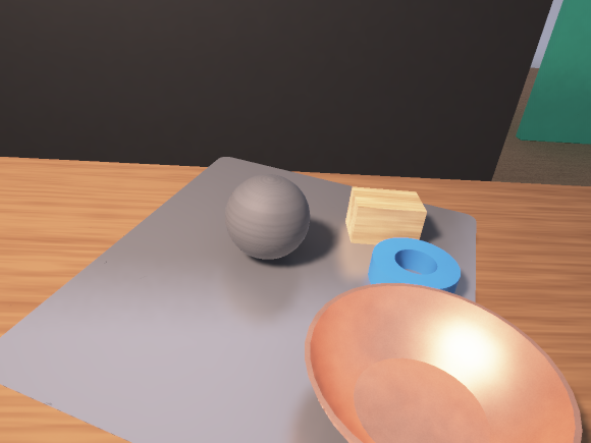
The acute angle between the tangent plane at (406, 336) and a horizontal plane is 42°.
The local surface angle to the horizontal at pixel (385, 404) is 0°.
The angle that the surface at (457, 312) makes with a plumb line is 28°.
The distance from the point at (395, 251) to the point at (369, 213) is 41 mm.
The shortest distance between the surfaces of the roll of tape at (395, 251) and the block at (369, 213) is 15 mm.
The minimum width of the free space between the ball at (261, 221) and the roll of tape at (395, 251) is 53 mm.
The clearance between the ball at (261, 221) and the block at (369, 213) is 45 mm.
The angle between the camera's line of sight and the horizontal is 31°.
